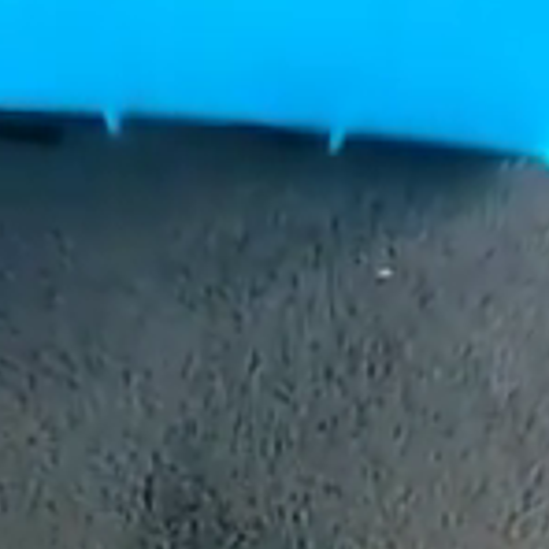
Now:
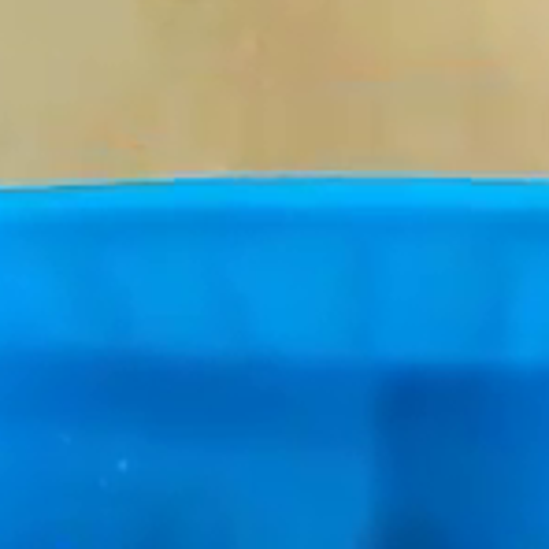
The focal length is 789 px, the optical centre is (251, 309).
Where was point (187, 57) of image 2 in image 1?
out of view
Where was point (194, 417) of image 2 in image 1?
out of view
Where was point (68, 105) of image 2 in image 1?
out of view
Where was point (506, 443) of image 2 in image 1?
out of view
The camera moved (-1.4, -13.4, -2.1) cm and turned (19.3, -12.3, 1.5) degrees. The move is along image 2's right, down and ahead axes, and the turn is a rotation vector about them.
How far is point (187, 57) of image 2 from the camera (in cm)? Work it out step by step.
Match in image 1: out of view, so can't triangulate
Estimated depth: about 138.7 cm
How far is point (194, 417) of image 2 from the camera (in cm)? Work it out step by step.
Match in image 1: out of view, so can't triangulate
Estimated depth: about 22.2 cm
